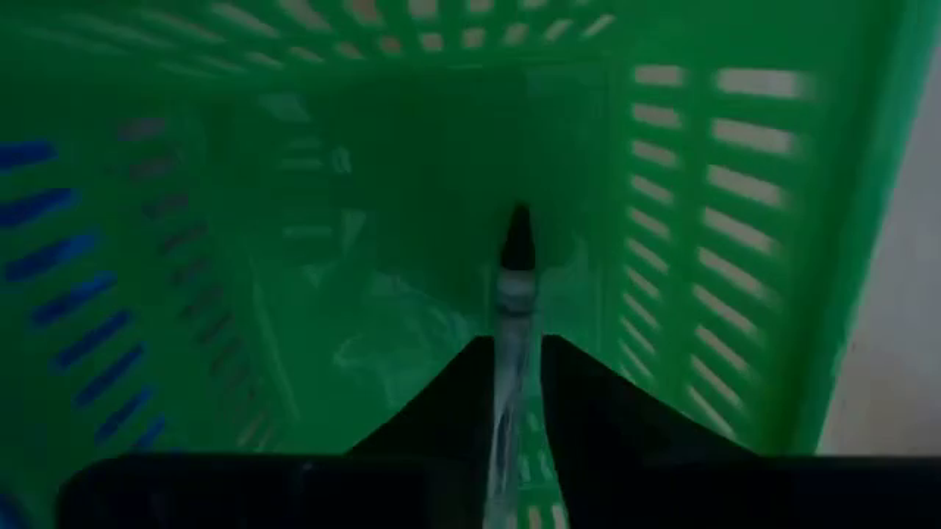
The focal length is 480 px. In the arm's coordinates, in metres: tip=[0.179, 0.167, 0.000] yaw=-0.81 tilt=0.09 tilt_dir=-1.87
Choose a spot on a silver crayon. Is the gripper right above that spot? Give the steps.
Silver crayon: at (513, 318)
Going straight down, the gripper lands at: (520, 346)
Offset right in the image ≈ -0.002 m
Offset up in the image ≈ 0.007 m
Image right, in the arm's axes = (cos(yaw), sin(yaw)) = (cos(-0.81), sin(-0.81)) = (0.689, -0.724)
Image up, in the arm's axes = (-sin(yaw), cos(yaw)) = (0.724, 0.689)
Move = offset right · image right + offset up · image up = -0.002 · (0.689, -0.724) + 0.007 · (0.724, 0.689) = (0.004, 0.006) m
Target = tip + move = (0.179, 0.167) + (0.004, 0.006) = (0.183, 0.173) m
Length of the move = √(0.004² + 0.006²) = 0.007 m
Lined up (within 0.02 m)? 0.007 < 0.02, so yes
